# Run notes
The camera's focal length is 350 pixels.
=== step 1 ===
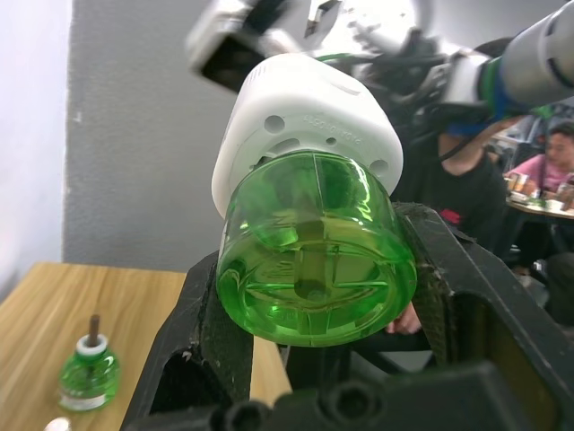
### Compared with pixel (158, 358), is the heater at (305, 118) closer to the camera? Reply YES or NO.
NO

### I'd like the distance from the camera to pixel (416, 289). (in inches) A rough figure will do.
3

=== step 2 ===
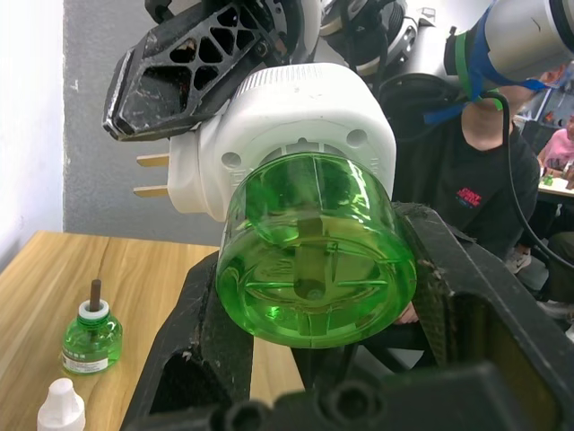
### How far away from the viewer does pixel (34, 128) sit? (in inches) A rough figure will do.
20

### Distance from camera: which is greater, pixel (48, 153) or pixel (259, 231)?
pixel (48, 153)

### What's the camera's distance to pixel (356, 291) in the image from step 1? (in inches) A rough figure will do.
3

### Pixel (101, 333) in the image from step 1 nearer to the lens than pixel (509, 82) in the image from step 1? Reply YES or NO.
NO

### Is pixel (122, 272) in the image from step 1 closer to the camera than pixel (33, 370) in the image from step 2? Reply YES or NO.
NO

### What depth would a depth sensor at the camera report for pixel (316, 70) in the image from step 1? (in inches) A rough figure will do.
4

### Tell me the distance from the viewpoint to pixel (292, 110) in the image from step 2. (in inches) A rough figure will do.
4

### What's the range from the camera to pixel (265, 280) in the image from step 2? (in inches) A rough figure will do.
3

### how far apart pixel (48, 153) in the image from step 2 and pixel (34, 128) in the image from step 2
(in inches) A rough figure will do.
3

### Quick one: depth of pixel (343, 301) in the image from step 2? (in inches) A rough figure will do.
3

